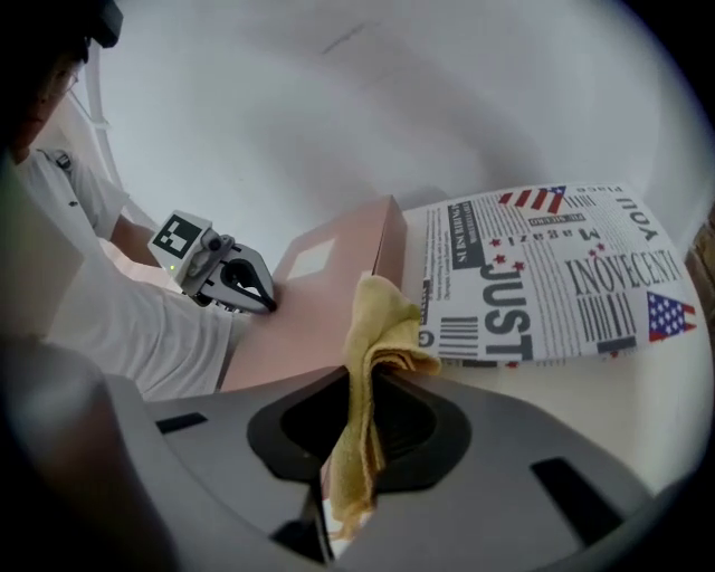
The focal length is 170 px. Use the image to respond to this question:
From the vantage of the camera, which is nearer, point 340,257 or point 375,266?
point 375,266

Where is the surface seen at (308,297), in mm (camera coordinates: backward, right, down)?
(-188, -59, 15)

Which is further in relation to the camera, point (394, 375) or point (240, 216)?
point (240, 216)

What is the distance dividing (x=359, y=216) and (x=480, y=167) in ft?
0.843

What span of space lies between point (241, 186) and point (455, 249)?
25.43 inches

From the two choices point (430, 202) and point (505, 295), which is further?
point (430, 202)

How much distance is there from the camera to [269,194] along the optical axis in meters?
0.461

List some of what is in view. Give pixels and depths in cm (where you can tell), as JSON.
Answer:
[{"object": "printed magazine", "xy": [546, 278]}, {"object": "yellow cloth", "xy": [384, 331], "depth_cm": 11.3}]

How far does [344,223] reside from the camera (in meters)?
0.242

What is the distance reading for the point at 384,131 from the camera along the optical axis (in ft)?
0.815

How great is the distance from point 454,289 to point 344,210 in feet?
1.307

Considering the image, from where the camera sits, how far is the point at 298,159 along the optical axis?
13.42 inches

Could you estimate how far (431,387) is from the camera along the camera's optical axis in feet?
0.220

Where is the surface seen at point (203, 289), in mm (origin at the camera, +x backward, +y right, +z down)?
(-180, -211, 7)

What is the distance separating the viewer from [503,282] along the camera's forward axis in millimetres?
102

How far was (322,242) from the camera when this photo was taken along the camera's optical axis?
244mm

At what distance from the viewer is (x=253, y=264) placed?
22.2 centimetres

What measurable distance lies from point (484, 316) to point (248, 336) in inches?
10.96
